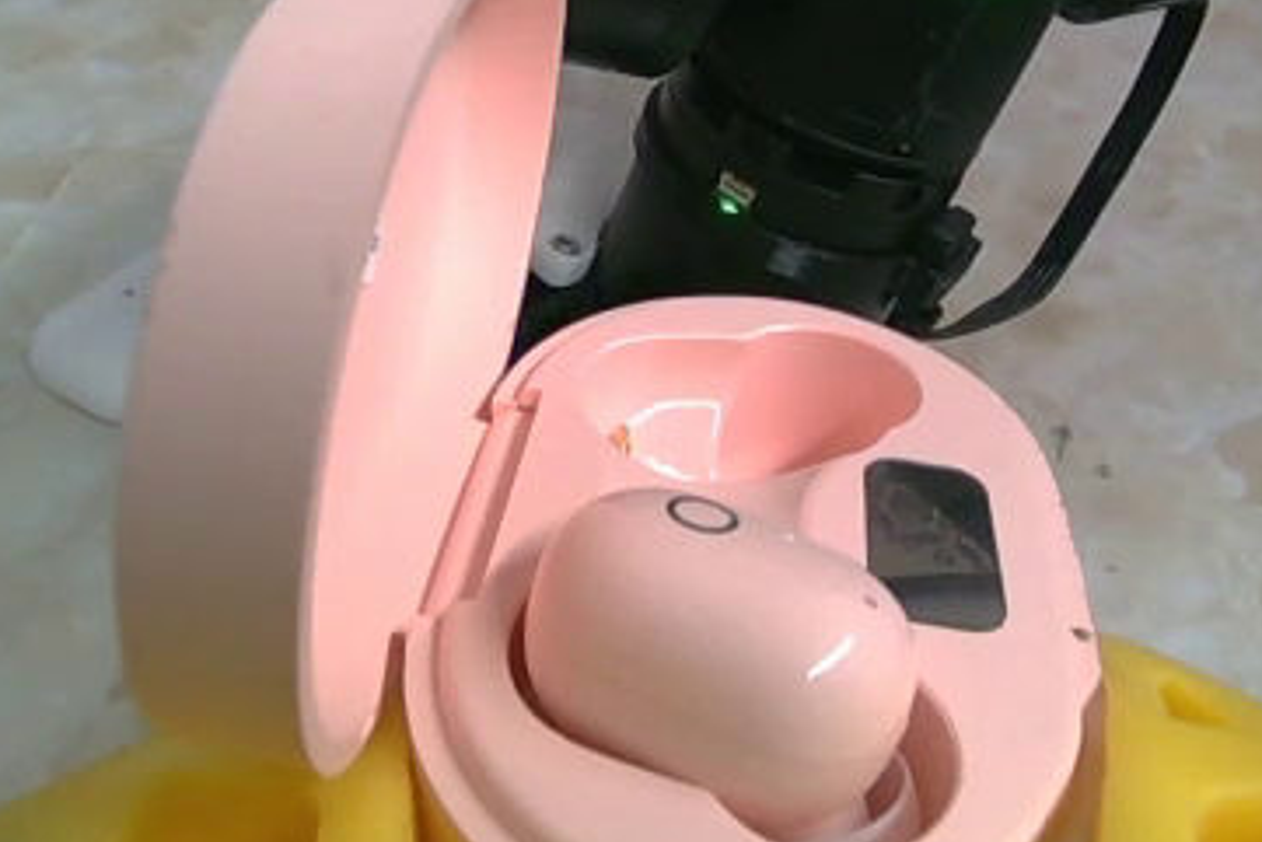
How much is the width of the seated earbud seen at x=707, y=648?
Best guess: 1.4 cm.
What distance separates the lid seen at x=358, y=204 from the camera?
Roughly 5.4 cm.
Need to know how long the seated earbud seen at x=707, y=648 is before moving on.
Roughly 2.1 cm.
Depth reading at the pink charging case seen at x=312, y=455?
5.2 cm or so.
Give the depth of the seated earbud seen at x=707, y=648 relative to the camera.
The depth is 6.8 cm.
